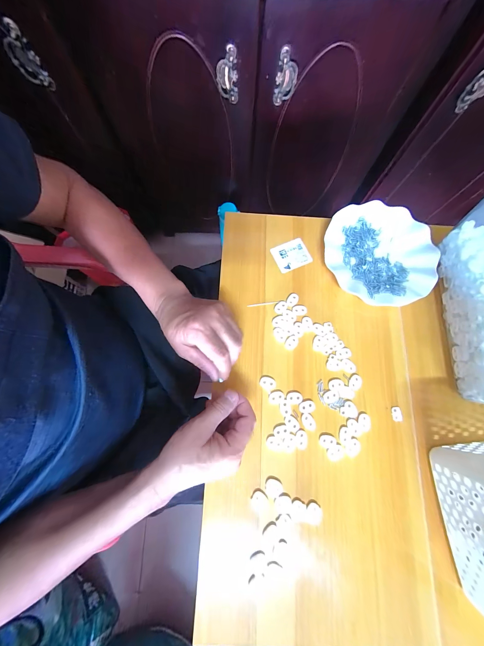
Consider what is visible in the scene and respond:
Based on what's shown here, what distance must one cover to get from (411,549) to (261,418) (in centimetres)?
24.4

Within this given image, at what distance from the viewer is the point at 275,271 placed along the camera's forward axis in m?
0.40

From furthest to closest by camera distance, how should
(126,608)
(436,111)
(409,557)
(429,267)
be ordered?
(126,608) > (436,111) > (429,267) > (409,557)

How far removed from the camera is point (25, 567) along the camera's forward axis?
0.735 feet

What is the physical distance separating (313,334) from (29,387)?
0.35 metres

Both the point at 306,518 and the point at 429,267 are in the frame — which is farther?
the point at 429,267

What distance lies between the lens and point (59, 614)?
1.821ft

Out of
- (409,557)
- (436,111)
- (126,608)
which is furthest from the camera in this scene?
(126,608)

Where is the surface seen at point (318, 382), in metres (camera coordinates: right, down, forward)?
(0.116, 0.089, 0.356)

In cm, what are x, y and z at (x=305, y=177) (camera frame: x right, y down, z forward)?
(18.2, -41.9, 67.7)

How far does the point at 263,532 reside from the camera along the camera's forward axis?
12.06 inches

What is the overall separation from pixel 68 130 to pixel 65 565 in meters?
0.78

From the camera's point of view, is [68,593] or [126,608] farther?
[126,608]

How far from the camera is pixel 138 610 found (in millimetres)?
666

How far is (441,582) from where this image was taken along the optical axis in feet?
1.03

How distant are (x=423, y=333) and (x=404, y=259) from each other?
0.427 ft

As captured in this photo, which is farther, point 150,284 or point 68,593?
point 68,593

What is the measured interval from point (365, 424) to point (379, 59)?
646mm

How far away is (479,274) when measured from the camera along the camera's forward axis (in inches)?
13.03

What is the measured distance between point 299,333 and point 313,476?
0.659 feet

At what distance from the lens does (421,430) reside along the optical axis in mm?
344

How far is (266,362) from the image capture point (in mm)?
362

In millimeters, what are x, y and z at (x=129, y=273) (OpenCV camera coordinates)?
(-155, -68, 324)
